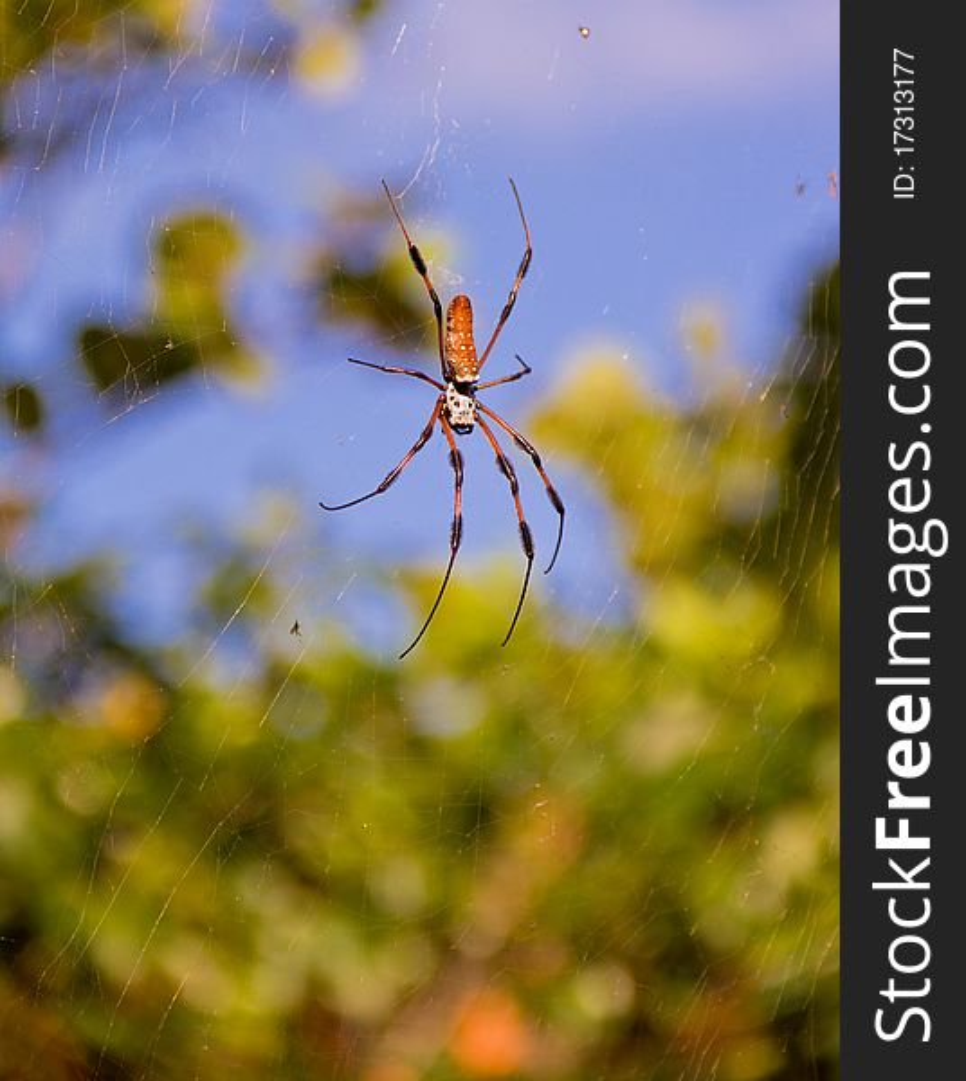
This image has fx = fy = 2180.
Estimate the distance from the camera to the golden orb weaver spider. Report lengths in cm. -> Roughly 47.4 cm.
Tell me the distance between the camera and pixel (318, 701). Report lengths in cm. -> 39.2 cm.
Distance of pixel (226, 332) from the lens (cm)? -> 40.7 cm or so.
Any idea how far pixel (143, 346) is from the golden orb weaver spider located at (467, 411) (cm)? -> Around 10.0 cm, point to point.
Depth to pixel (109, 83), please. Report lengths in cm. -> 39.2 cm or so.
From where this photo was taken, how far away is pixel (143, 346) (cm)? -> 39.2 cm or so.
